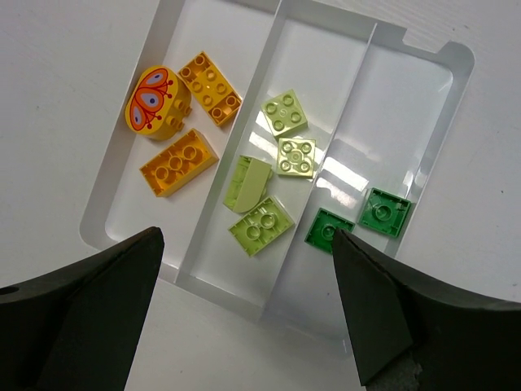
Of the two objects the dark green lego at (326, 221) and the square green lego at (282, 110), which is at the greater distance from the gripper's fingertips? The square green lego.
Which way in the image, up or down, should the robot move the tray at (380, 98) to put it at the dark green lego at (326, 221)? Down.
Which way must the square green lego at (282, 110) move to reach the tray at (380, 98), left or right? Right.
